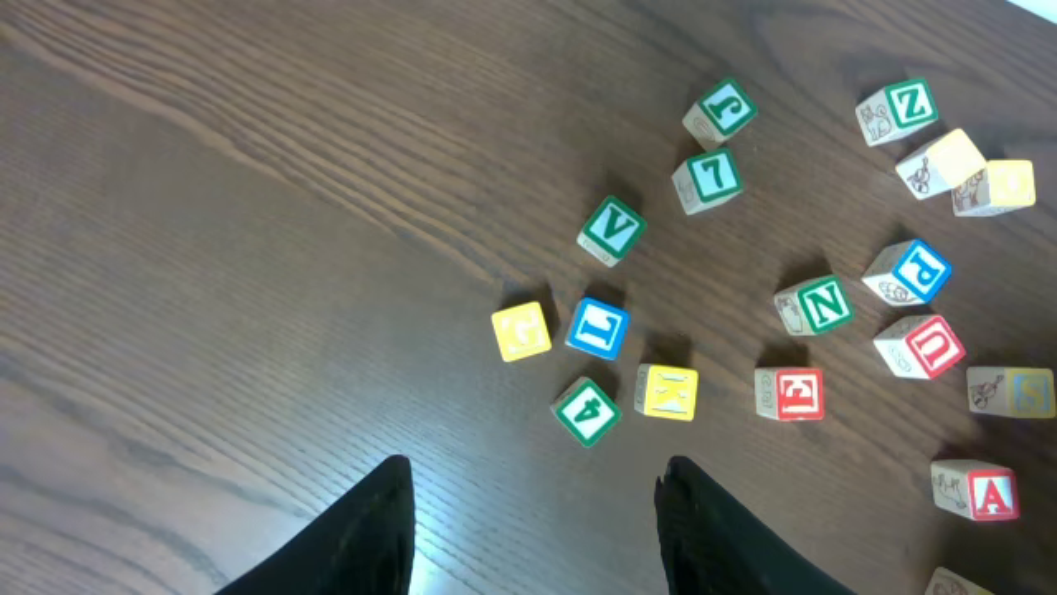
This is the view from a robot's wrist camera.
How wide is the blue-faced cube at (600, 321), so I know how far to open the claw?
Around 3.1 cm across.
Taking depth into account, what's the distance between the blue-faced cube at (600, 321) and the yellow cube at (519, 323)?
I'd say 4.9 cm.
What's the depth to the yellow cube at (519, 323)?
The yellow cube at (519, 323) sits about 32.2 cm away.
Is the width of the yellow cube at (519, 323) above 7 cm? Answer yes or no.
no
